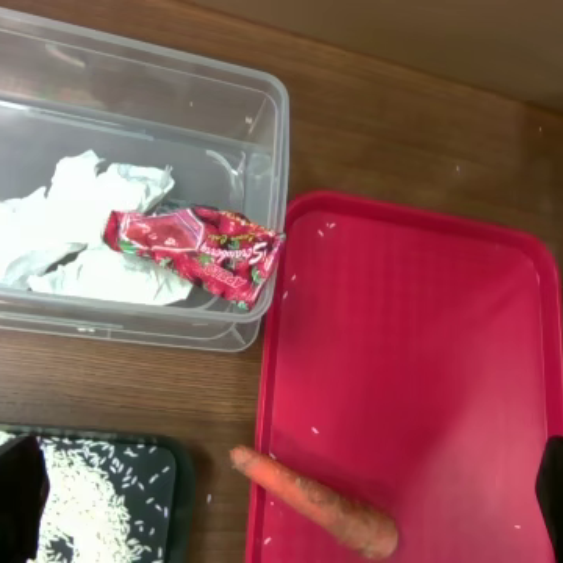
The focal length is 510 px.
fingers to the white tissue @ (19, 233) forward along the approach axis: 27 centimeters
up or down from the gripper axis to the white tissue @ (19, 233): down
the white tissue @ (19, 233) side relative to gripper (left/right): left
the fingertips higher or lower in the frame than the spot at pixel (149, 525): higher
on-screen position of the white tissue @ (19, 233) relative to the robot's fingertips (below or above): above
